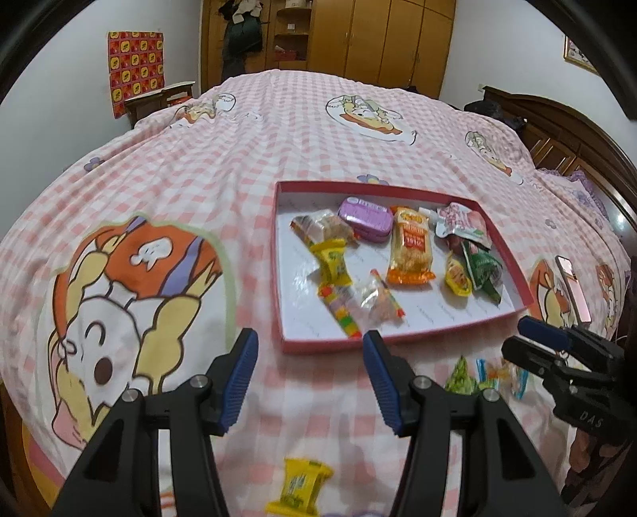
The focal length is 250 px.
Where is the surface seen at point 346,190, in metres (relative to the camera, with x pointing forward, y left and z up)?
(0.259, -0.042, 0.091)

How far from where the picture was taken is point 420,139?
54.0 cm

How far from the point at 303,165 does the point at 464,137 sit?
829mm

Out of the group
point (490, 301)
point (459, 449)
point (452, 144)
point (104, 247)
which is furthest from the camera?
point (452, 144)

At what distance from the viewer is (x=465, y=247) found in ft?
0.76

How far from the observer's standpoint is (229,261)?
0.19m

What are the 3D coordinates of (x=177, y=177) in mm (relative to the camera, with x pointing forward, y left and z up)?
(287, 183, 133)

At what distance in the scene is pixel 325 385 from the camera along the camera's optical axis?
0.523 ft

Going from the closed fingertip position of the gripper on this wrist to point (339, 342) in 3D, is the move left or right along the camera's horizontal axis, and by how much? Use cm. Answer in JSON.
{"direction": "right", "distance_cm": 2.1}

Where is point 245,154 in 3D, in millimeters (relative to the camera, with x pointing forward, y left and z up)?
(322, 94, 175)

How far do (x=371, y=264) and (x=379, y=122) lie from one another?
594mm

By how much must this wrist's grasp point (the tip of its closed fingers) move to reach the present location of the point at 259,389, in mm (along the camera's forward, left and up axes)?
(19, 33, -44)

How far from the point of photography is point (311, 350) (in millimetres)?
161

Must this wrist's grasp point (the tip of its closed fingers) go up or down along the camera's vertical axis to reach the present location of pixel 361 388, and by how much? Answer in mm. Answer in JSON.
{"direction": "down", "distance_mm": 50}

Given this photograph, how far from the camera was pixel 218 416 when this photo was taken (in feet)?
0.21

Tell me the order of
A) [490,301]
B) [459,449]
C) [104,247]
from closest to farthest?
[459,449] < [104,247] < [490,301]

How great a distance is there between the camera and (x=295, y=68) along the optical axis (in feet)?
6.80

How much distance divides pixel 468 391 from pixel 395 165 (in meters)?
0.40

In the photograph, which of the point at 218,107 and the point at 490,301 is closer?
the point at 490,301

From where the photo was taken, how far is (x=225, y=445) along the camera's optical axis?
0.12 meters

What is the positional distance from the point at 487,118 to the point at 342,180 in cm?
125.5

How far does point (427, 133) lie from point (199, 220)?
2.476ft

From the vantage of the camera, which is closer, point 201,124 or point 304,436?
point 304,436

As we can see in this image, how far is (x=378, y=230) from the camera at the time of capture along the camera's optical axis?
0.23m

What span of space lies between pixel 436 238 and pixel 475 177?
0.39 m

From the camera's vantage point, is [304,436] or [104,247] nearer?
[304,436]

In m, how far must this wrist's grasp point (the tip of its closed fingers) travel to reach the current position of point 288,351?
0.04
